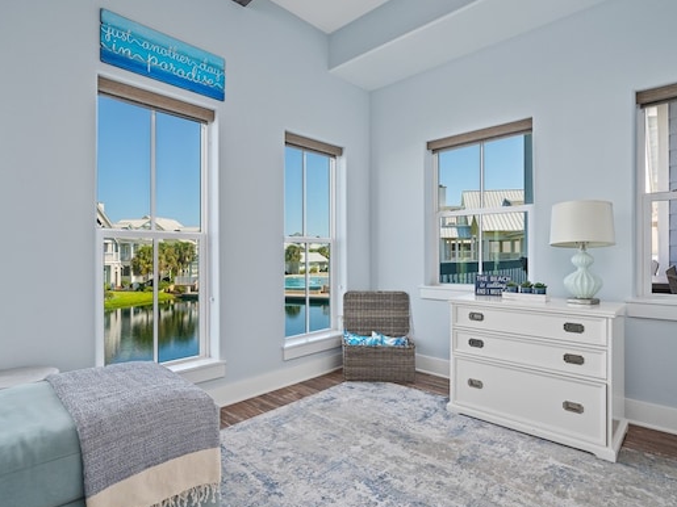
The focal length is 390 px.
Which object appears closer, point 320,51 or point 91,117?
point 91,117

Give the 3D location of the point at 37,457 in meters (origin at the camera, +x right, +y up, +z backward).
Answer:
(-0.94, -0.64, -1.22)

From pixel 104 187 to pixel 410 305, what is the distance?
285cm

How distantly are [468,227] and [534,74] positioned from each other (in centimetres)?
138

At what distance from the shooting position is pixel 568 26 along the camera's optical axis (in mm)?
2991

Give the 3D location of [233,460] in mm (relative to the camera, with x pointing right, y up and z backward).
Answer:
(-596, -1176, -2202)

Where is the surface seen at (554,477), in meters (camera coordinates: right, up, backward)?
(1.13, -1.17, -2.02)

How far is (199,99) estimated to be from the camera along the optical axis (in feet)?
9.54

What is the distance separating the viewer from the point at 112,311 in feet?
8.64

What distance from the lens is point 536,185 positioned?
10.4ft

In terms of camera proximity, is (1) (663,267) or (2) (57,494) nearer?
(2) (57,494)

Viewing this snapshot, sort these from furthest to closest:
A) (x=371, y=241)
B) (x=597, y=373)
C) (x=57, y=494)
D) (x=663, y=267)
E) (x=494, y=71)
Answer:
(x=371, y=241), (x=494, y=71), (x=663, y=267), (x=597, y=373), (x=57, y=494)

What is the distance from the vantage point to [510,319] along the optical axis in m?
2.63

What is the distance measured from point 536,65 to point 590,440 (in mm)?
2774

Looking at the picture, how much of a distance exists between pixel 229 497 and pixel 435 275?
2.74 m

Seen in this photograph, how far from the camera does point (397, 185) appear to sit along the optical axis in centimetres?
410

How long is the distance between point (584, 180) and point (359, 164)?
212 centimetres

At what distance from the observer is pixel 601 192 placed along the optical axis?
2.83 m

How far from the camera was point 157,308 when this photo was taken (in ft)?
9.29

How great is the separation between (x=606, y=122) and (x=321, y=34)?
262cm

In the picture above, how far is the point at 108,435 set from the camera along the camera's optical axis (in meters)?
1.34

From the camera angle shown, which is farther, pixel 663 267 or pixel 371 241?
pixel 371 241

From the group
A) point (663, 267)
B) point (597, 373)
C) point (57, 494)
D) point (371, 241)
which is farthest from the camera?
point (371, 241)
